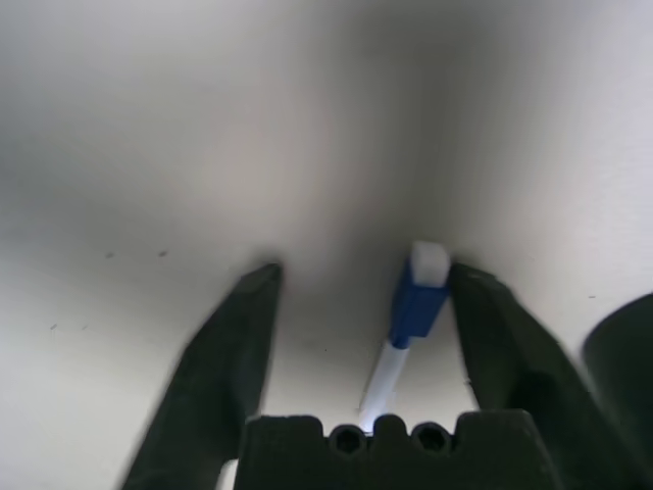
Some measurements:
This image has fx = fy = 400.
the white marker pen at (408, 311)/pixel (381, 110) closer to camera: pixel (381, 110)
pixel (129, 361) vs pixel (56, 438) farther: pixel (56, 438)
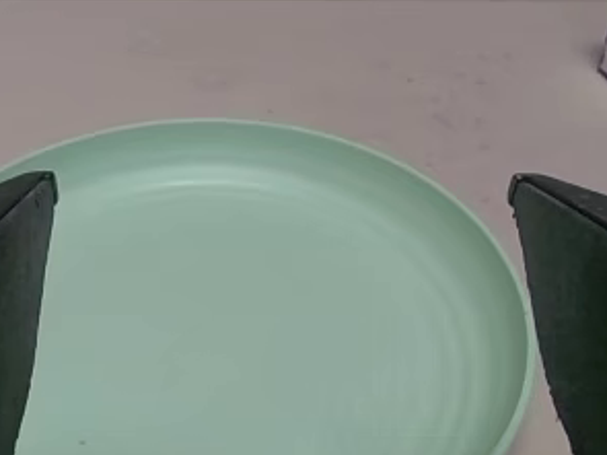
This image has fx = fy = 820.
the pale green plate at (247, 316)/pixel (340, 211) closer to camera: the pale green plate at (247, 316)
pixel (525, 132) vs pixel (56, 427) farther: pixel (525, 132)
